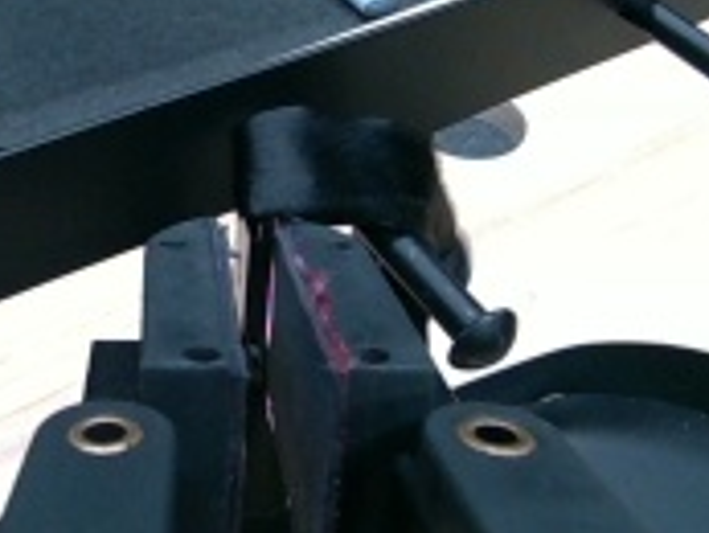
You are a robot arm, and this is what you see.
(1) Find any bar and give the pixel. Not visible? Then just say "N/A".
Solution: 10,223
(2) Report the depth value at point 506,268. (in millimeters) Answer in a sentence.
Solution: From where the picture was taken, point 506,268 is about 361 millimeters away.
(3) How far does point 88,432 lie from the point of view of this shot? (in millimeters) Answer in a sentence.
Solution: From the viewpoint of this photo, point 88,432 is 67 millimeters away.
